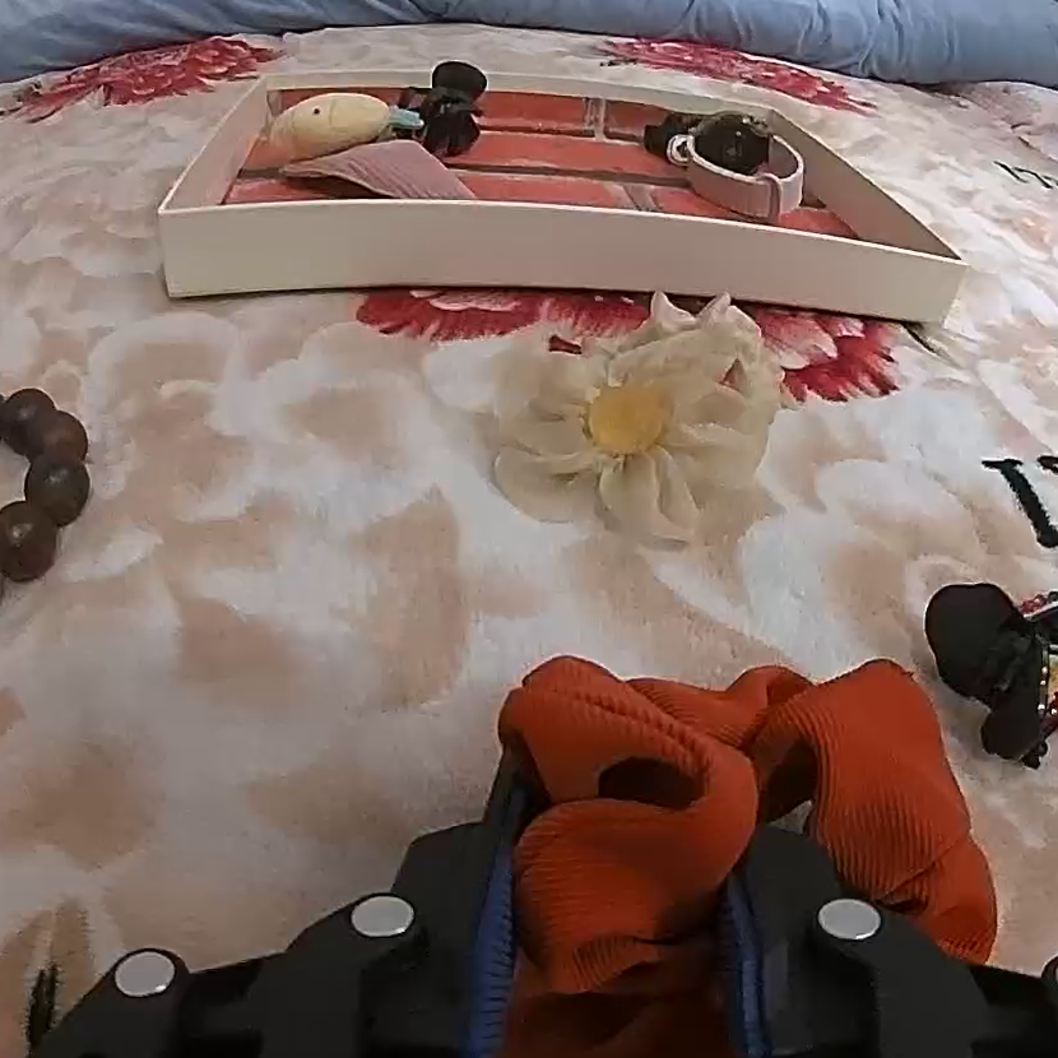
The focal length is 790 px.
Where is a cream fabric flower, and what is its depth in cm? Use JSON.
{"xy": [652, 423], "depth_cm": 19.8}
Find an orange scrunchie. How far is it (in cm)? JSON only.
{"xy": [659, 775], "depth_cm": 9.3}
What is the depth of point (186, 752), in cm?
13.6
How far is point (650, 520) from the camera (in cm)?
19.6
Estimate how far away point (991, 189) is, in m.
0.53
